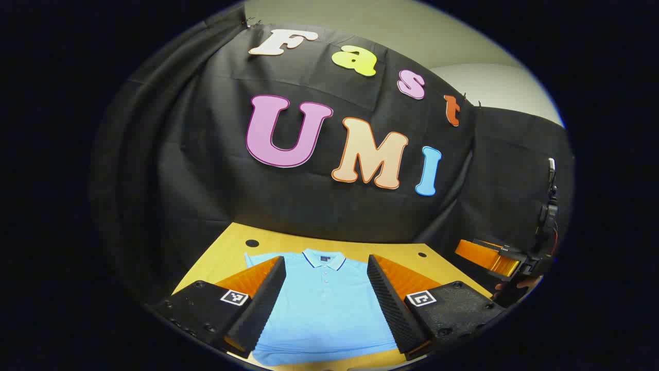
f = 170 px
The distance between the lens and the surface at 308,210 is 64.9 cm.
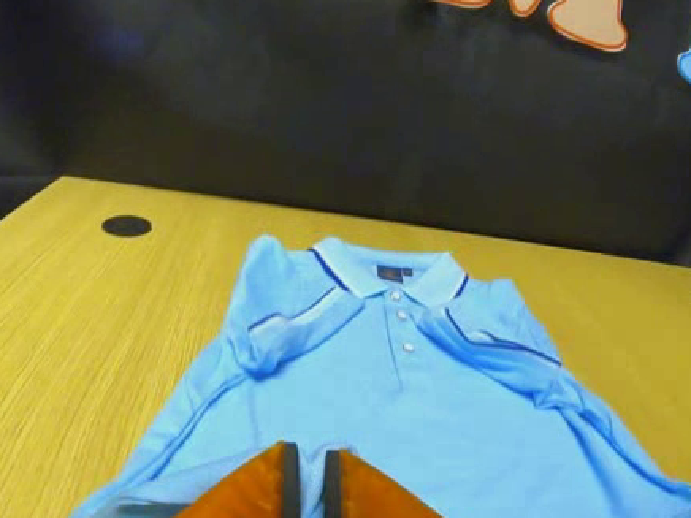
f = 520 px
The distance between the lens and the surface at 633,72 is 56.5 cm.
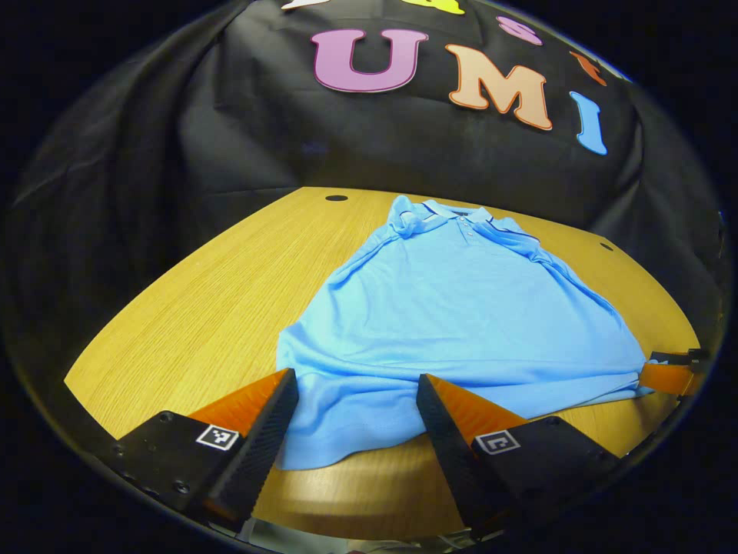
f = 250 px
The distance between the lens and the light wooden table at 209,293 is 21.9 cm.
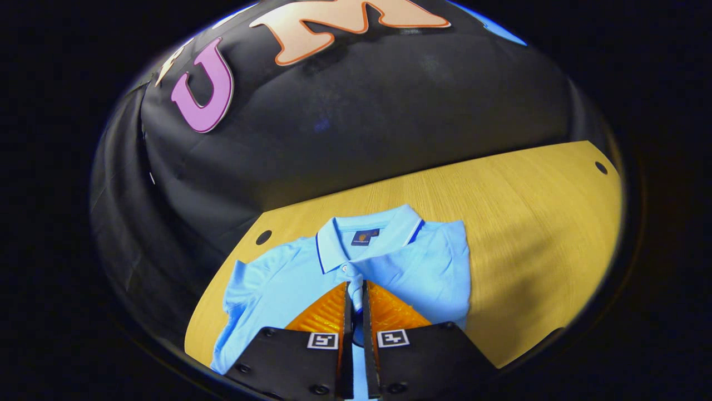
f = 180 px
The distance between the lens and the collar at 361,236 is 27.5 cm.
